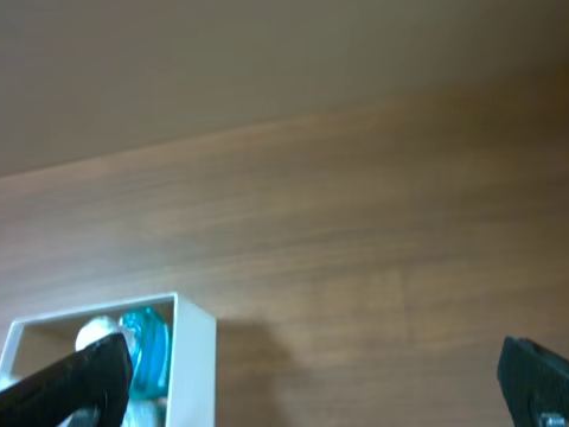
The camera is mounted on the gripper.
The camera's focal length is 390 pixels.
Should the jaws be shifted right to match up with the bottle located at column 142, row 326? Answer yes or no.
no
Question for the scene: gripper goes 10 cm ahead in its facing direction — is the bottle located at column 142, row 326 still beyond it? Answer yes or no.
yes
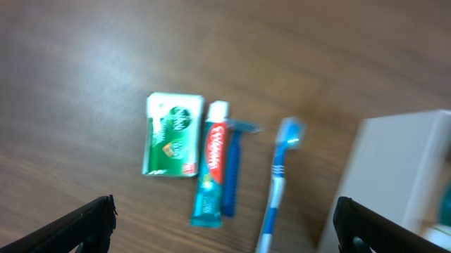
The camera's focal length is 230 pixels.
Should the jaws be shifted right to match up with the toothbrush located at column 290, row 134? Answer yes or no.
yes
Question for the scene: gripper goes 25 cm ahead in its facing direction — is the green-and-white Dettol soap pack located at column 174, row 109 still beyond it? Answer yes or no.
no
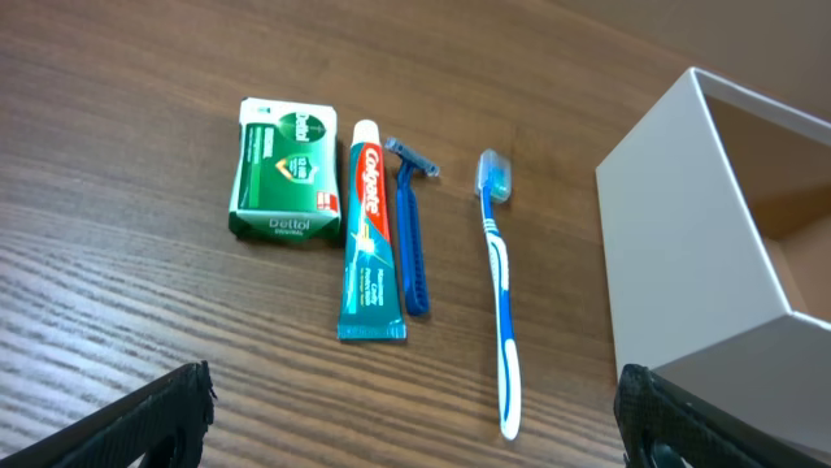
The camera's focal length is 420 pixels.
Should the jaws be shifted right to match up with the toothbrush located at column 495, row 167? Answer yes or no.
yes
Question for the scene: gripper goes 40 cm ahead in its facing direction — is the blue plastic disposable razor located at column 413, row 161 still beyond it? Answer yes or no.
no
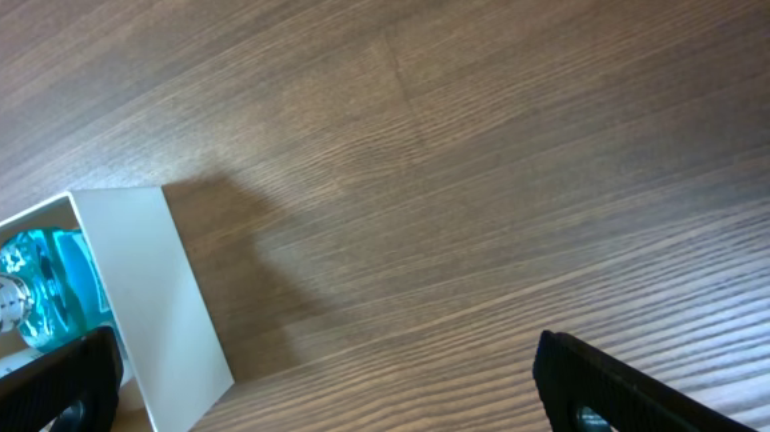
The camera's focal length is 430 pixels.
Should the jaws be shifted right to match up with the bottle? Answer yes or no.
no
Question for the scene: gripper goes 20 cm ahead in its facing direction — is the bottle still beyond it? Answer yes or no.
no
